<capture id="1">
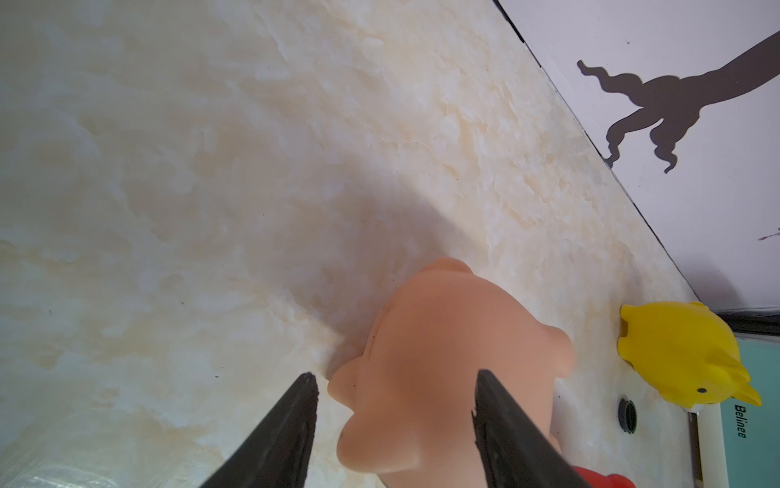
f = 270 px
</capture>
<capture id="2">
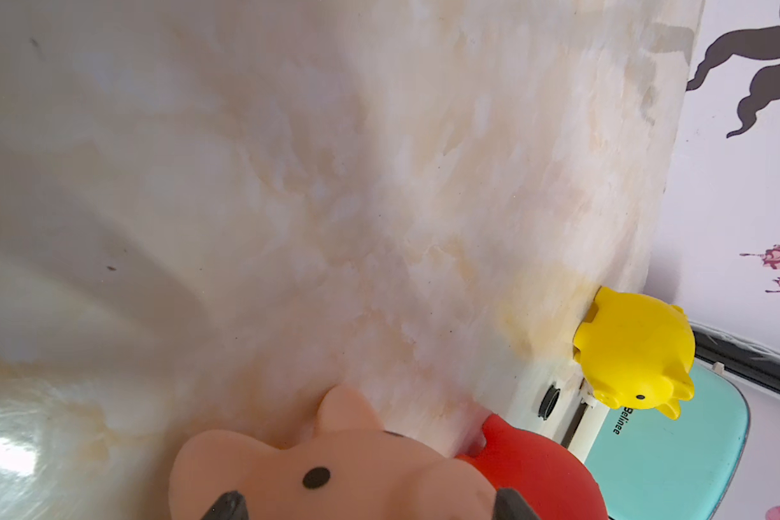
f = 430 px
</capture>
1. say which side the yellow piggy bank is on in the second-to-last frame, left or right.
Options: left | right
right
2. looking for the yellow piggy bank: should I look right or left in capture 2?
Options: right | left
right
